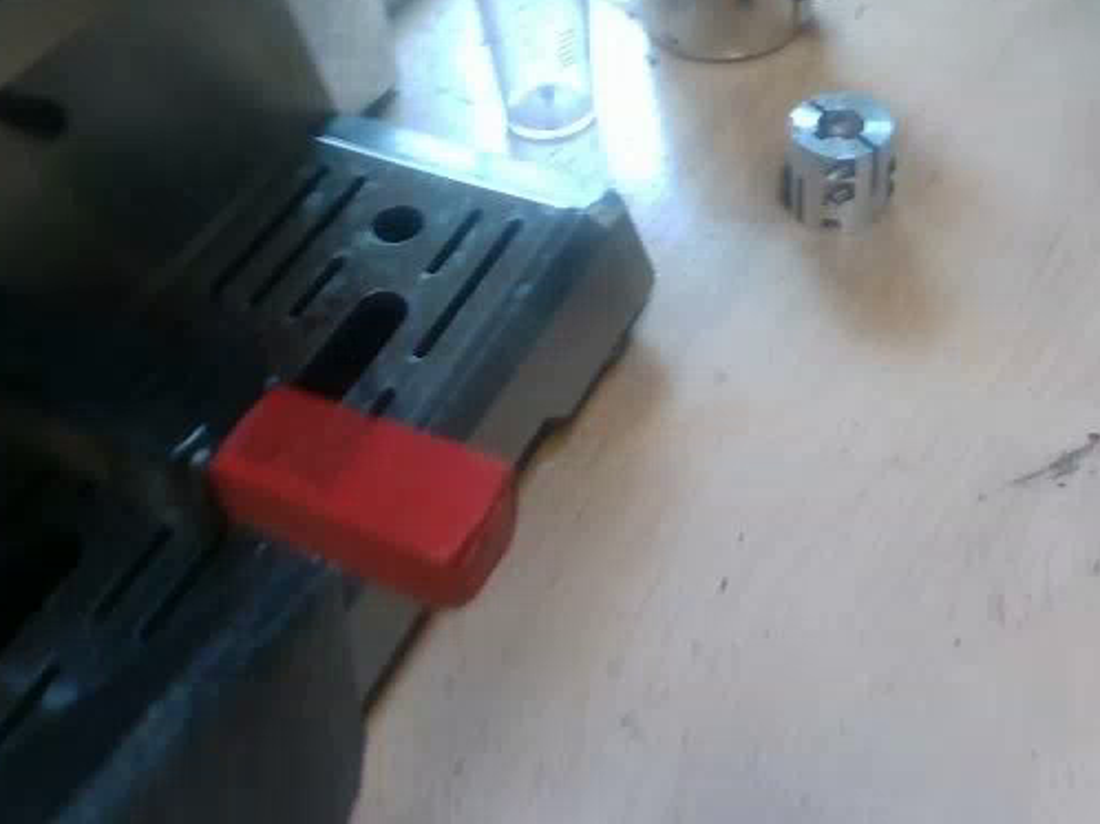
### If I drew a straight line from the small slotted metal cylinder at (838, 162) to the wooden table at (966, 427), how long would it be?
11.3cm

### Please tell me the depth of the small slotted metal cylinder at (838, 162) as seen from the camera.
50.2cm

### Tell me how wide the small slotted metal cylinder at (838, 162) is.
4.3cm

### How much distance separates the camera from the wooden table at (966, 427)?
45.9cm

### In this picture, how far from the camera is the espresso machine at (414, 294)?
43.5cm

